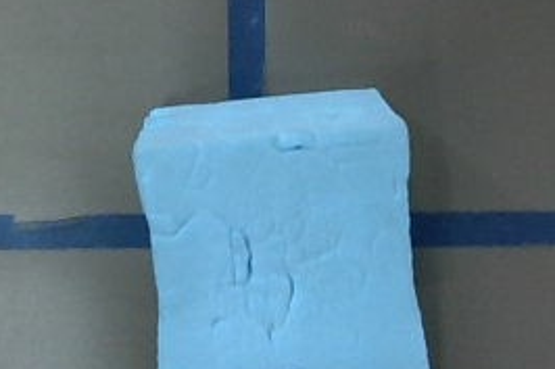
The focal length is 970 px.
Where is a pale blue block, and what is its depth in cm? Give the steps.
Pixel: (274, 194)
Endpoints: (156, 264), (407, 241)
Size in the image = √((407 − 156)² + (264 − 241)²) = 252 px
Real size ≈ 5.4 cm
Distance from the camera = focal length × real size / size in the image = 970 × 5.4 / 252 = 20.8 cm
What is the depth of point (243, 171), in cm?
20.4
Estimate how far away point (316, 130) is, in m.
0.205
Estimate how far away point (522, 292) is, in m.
0.269
